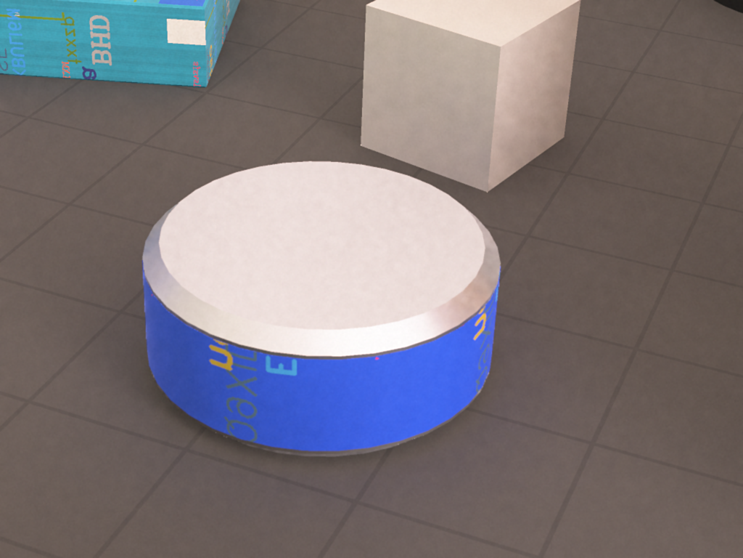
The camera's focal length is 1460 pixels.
### What depth would a depth sensor at the camera report for the cube at <467, 83> (millimetres)? Leave out the unit.
427

### Tell me whether point <569, 133> is closer to the camera than point <337, 295>.
No.

### Which has the larger distance to the camera, the can at <320, 307> or point <114, 264>?
point <114, 264>

### How far into the scene is point <282, 284>, counting from the camera (millimetres)? Leave out the unit.
328

### Estimate the distance from the camera to point <189, 380>. (Unit: millimetres) Leave out the unit.
329

